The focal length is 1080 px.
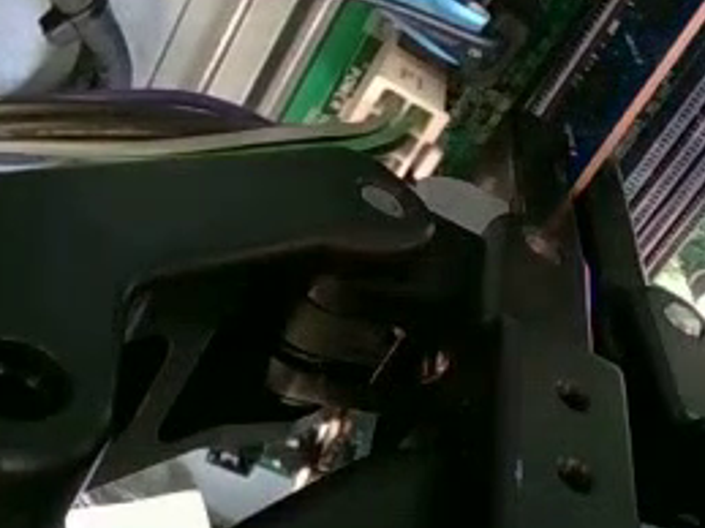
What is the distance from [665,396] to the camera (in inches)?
4.17

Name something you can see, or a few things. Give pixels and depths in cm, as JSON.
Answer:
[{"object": "ram", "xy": [681, 17], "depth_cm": 13.2}]

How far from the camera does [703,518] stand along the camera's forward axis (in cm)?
8.8

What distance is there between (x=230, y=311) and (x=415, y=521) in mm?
28

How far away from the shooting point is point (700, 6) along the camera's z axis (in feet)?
0.425

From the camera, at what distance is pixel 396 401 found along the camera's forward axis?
4.37 inches

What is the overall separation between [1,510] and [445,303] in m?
0.053

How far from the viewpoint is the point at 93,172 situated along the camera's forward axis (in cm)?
9.4

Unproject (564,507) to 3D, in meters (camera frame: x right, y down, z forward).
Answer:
(0.015, 0.017, 0.077)

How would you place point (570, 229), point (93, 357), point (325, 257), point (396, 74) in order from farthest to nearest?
1. point (396, 74)
2. point (570, 229)
3. point (325, 257)
4. point (93, 357)

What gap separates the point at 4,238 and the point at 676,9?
9.0cm

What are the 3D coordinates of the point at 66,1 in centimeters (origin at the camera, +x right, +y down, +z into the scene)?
(-4.1, -3.8, 16.0)

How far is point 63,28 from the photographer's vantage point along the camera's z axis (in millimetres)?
162

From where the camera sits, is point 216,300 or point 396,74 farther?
point 396,74

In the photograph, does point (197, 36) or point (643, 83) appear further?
point (197, 36)

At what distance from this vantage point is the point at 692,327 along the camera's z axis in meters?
0.119

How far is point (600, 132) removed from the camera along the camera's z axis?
13.9 cm

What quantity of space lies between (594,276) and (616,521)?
52 millimetres
